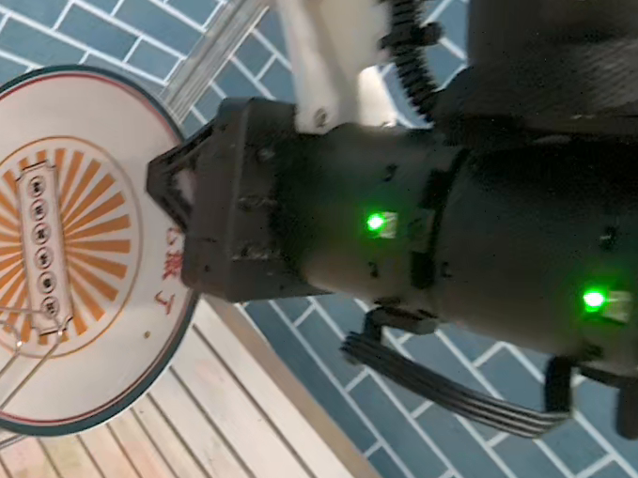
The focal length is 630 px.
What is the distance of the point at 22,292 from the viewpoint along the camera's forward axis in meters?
0.314

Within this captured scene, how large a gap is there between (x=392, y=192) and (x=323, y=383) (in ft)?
2.005

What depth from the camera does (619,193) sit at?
0.565ft

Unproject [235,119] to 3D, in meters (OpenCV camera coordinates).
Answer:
(-0.029, -0.036, 0.210)

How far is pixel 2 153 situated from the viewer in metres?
0.313

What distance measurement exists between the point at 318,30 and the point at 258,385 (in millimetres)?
444

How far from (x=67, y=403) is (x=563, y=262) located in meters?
0.234

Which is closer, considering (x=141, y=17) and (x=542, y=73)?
(x=542, y=73)

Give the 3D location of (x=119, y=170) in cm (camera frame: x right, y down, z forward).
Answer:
(-10.6, -3.3, 31.9)

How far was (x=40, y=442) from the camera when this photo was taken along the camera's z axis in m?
0.350

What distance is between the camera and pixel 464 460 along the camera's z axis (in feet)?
2.400

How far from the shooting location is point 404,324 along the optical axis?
0.222 meters

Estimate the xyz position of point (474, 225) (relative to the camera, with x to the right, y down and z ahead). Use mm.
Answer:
(37, -3, 187)

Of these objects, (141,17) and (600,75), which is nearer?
(600,75)

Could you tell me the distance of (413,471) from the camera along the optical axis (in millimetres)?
748

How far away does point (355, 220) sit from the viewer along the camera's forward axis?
0.684 feet

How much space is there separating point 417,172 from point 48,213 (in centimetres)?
20.6

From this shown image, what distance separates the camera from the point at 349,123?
0.231m

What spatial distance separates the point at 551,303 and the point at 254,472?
1.250ft

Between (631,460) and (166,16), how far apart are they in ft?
2.111
